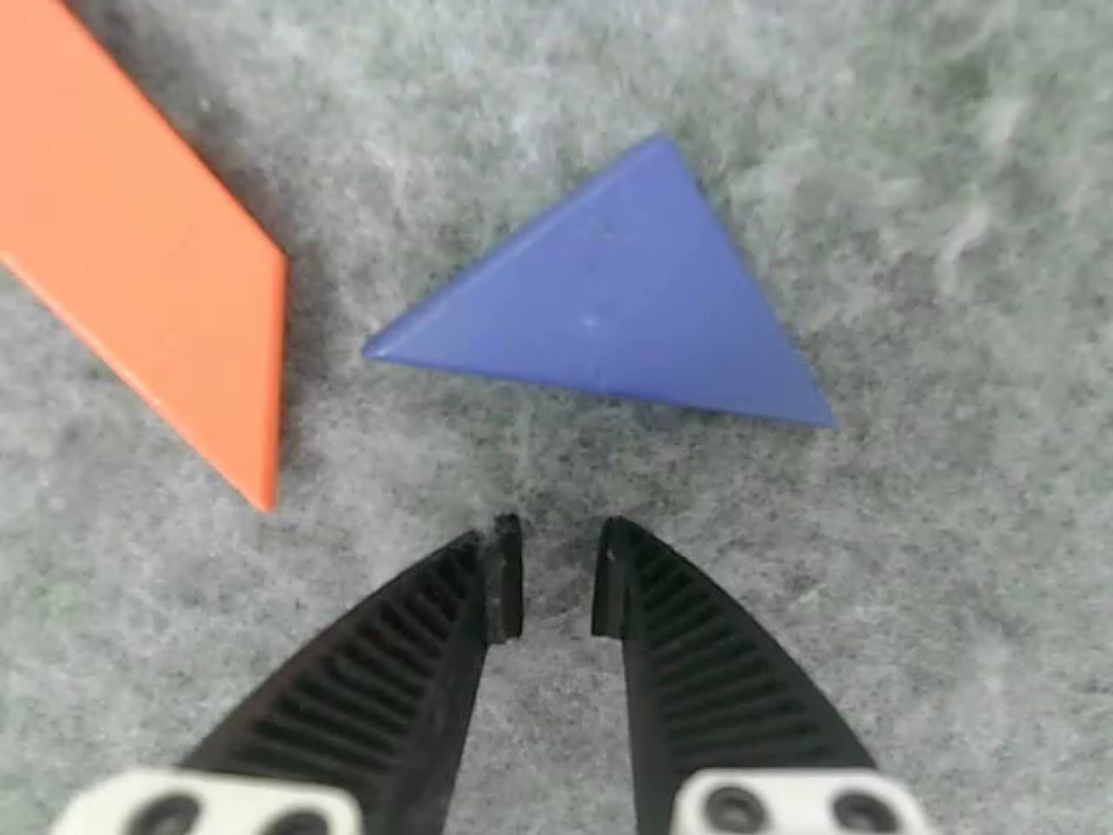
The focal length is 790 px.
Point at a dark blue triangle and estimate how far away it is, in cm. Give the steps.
Pixel: (618, 313)
Endpoints: (597, 392), (633, 147)
Span in the image = sqrt((633 - 597)^2 + (392 - 147)^2) = 248 px
Actual span: about 3.1 cm
Distance from the camera = focal length * actual span / span in the image = 790 * 3.1 / 248 = 9.9 cm
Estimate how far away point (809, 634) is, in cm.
13.1
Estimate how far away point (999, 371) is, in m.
0.121
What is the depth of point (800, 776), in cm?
7.5
